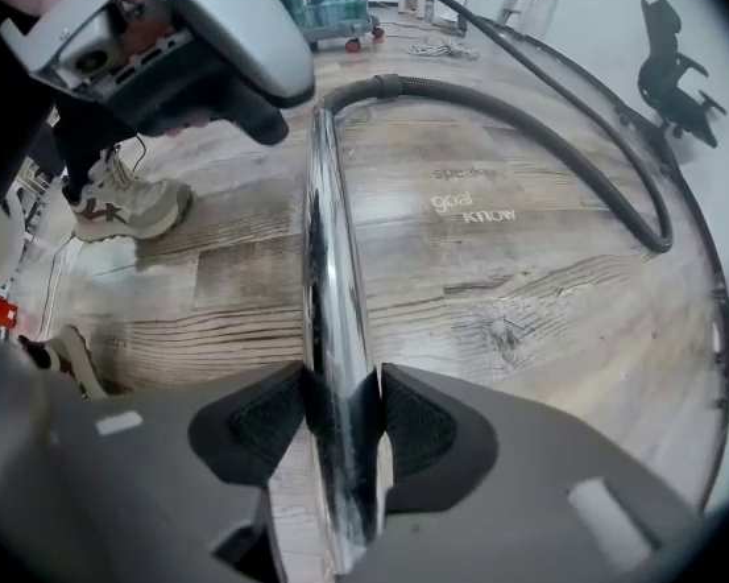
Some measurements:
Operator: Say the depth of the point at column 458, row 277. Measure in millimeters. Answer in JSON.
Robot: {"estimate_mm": 209}
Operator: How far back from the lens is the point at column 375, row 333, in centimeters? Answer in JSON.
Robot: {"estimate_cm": 19.4}
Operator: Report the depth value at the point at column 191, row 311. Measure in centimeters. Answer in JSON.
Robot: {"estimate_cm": 16.7}
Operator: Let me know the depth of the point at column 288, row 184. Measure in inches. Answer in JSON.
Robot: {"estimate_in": 8.1}
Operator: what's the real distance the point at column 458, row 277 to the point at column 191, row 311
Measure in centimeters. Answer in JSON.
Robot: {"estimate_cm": 28.8}
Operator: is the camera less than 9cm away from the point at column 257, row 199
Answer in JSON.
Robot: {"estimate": false}
